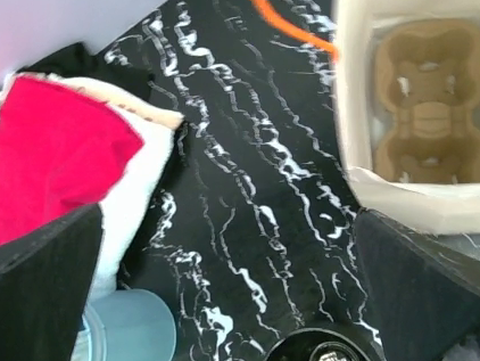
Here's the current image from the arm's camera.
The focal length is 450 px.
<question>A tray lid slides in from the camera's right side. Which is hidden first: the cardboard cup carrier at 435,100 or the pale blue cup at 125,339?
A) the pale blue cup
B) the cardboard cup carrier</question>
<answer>B</answer>
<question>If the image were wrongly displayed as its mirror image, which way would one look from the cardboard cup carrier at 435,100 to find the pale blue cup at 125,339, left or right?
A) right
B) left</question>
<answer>A</answer>
